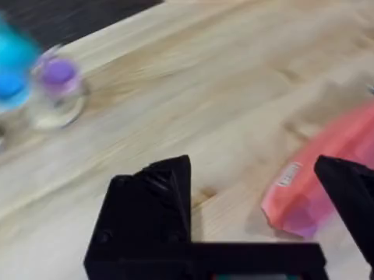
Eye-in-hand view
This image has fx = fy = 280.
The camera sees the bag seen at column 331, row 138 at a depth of 36.0 cm.
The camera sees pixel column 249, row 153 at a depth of 43.6 cm.
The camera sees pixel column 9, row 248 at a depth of 40.4 cm.
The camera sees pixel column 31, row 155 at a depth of 46.5 cm.
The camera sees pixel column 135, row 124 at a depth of 47.5 cm.
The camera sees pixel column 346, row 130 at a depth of 35.4 cm.
